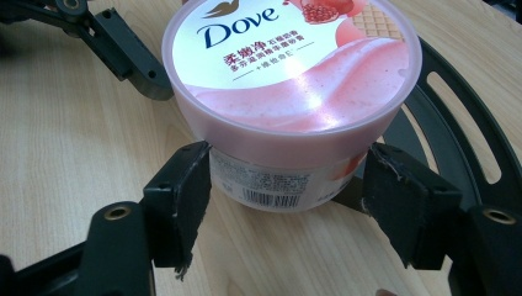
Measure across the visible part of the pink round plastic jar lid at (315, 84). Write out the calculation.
Actual span ≈ 6.9 cm
Endpoints: (172, 84), (414, 84)
Span in pixels = 414 - 172 = 242 px
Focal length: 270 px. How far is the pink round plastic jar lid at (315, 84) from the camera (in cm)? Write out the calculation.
Depth = focal length · actual span / span in pixels = 270 · 6.9 / 242 = 7.7 cm
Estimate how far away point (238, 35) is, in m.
0.09
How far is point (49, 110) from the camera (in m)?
0.22
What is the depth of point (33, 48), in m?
0.26
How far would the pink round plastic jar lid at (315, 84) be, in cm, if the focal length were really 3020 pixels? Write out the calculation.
Depth = focal length · actual span / span in pixels = 3020 · 6.9 / 242 = 86.1 cm
